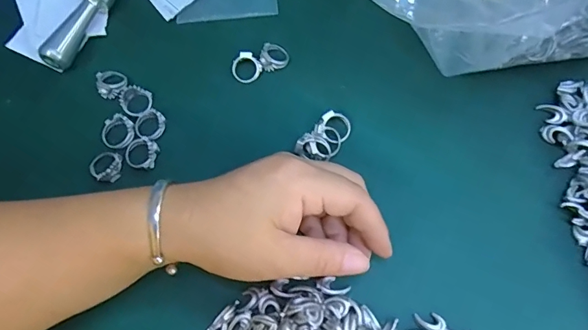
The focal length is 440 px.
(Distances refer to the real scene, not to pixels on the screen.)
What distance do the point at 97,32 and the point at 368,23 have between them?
208mm

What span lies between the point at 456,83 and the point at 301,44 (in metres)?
0.118

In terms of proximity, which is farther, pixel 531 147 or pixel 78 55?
pixel 78 55

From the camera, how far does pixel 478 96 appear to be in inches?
12.35

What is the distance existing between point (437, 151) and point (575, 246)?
104mm

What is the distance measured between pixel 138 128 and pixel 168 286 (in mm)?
115

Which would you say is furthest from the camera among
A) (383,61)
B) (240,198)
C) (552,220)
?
(383,61)

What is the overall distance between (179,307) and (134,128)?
0.421ft

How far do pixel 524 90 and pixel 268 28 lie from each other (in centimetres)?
19.2

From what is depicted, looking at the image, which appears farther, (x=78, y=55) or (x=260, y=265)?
(x=78, y=55)

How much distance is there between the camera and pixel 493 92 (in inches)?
12.28

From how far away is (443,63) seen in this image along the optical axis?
0.934 feet

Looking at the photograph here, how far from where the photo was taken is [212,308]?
0.260 metres

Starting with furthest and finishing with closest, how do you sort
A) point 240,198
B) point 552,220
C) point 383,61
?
point 383,61, point 552,220, point 240,198

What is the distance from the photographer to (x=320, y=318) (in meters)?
0.252

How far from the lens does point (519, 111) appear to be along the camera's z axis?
30.6cm

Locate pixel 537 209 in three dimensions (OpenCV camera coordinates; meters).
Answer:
(0.160, 0.029, 0.287)

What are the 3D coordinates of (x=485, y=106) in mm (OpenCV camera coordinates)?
(137, -42, 312)

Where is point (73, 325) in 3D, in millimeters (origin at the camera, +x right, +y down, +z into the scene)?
(-134, 98, 264)

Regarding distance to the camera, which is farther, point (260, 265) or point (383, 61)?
point (383, 61)

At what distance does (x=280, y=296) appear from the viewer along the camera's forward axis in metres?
0.264

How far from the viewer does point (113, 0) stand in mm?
343

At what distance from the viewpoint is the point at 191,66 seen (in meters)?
0.331
